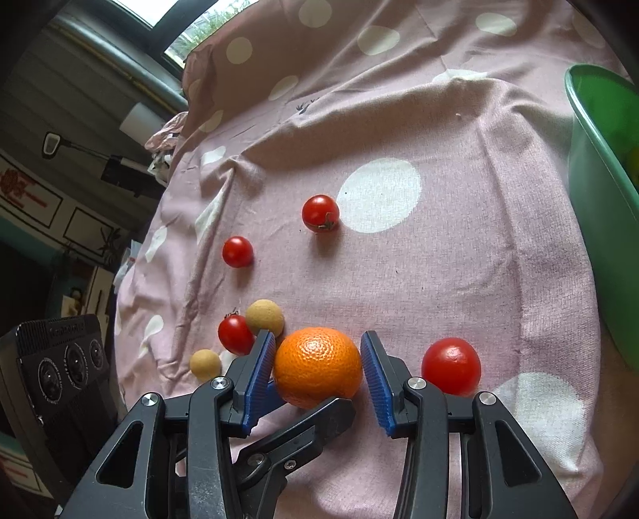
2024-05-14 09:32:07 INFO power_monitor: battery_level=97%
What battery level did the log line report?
97%

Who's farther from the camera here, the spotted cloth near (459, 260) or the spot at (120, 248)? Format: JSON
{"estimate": "spot at (120, 248)"}

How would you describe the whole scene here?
A pale pink cloth with white dots is spread out under an orange, several shiny red tomato-like items and two small tan balls. A black gripper with blue pads comes in from the bottom, and part of a green container is visible on the right. In the background there are a window, a grey curtain and a dark device with round dials or lenses.

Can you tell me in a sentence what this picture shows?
A black gripper with blue pads reaches toward an orange on a pink cloth with white dots, with some small red and tan round items nearby.

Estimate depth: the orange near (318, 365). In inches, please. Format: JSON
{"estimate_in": 4.1}

